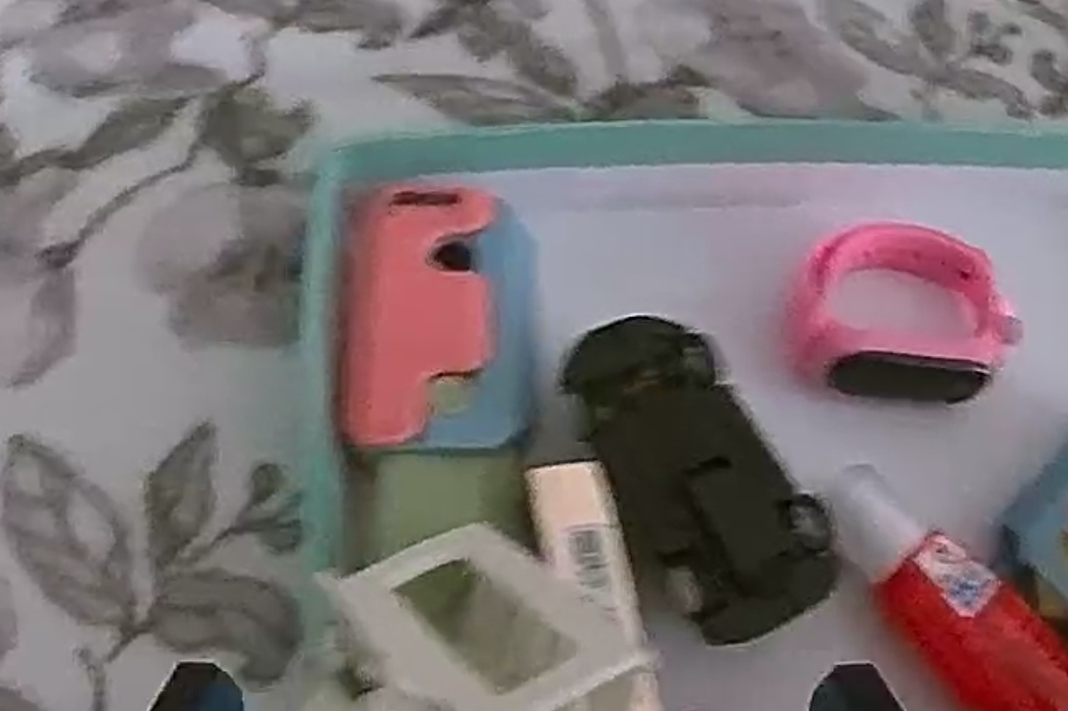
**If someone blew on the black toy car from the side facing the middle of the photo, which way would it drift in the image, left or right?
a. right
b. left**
a

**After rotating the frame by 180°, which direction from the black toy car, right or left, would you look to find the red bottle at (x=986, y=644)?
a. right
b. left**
b

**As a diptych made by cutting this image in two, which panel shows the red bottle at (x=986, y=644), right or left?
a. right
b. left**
a

